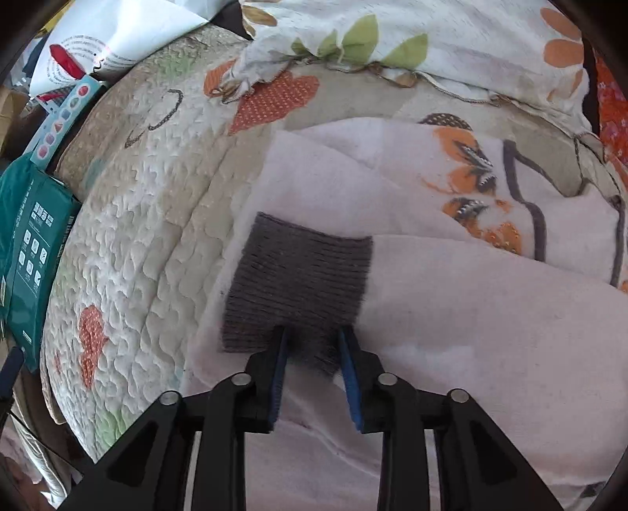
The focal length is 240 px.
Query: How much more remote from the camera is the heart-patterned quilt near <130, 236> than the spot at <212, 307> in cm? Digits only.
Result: 5.8
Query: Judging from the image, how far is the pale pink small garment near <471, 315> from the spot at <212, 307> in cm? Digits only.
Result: 13.6
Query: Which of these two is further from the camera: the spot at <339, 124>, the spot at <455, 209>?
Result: spot at <339, 124>
